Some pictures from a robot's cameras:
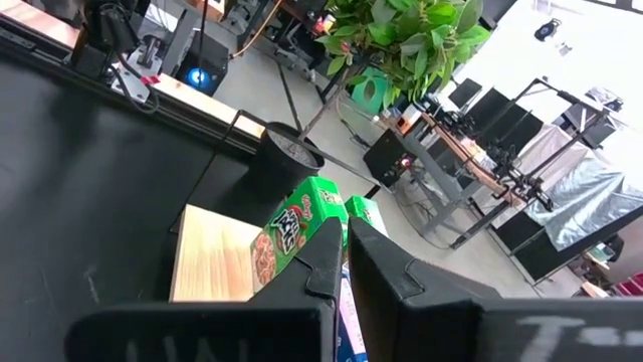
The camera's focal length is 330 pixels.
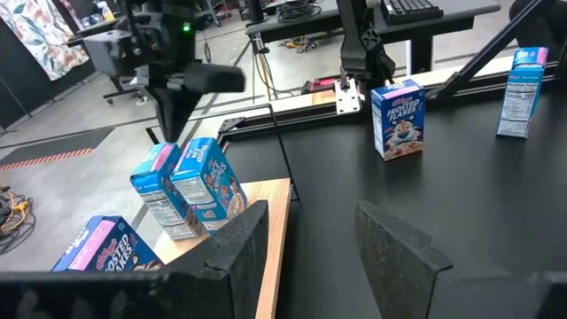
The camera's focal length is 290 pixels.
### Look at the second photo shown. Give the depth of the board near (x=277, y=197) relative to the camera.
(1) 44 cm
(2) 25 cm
1

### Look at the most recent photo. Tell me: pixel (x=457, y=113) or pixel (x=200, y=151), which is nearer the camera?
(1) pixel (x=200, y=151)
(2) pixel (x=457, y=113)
1

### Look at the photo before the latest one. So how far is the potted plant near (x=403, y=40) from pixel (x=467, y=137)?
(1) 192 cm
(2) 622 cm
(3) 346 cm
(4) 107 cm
3

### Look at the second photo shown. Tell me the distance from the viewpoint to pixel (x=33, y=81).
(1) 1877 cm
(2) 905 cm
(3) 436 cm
3

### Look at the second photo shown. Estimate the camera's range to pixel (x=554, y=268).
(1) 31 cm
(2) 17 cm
1

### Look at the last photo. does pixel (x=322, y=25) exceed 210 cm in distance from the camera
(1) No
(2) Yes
1

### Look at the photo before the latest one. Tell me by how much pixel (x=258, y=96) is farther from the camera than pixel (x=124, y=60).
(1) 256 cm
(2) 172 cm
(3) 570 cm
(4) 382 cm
1

